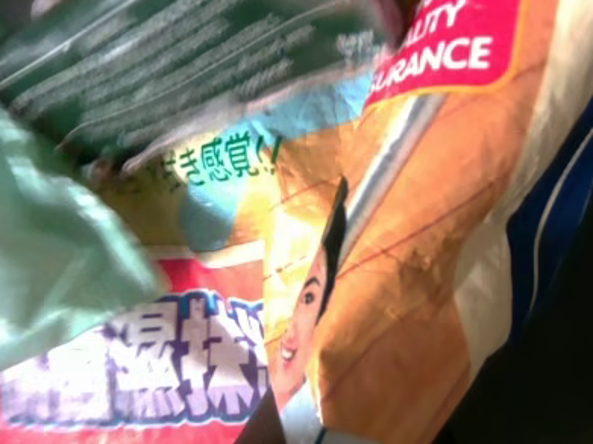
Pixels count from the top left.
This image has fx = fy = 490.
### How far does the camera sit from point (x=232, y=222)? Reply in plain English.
The camera is separated from point (x=232, y=222) by 5.6 inches.

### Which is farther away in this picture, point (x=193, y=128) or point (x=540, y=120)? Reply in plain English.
Of point (x=193, y=128) and point (x=540, y=120), the more remote from the camera is point (x=193, y=128).

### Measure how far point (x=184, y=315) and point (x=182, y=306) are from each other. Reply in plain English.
The vector from point (x=184, y=315) to point (x=182, y=306) has a length of 0.1 inches.

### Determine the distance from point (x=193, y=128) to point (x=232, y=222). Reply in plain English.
The vector from point (x=193, y=128) to point (x=232, y=222) has a length of 1.1 inches.

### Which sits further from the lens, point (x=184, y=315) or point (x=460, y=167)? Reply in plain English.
For point (x=460, y=167) versus point (x=184, y=315), the deeper object is point (x=184, y=315).

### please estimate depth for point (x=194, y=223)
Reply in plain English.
In this image, the depth of point (x=194, y=223) is roughly 5.8 inches.

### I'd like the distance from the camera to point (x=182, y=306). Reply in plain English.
Point (x=182, y=306) has a depth from the camera of 5.7 inches.

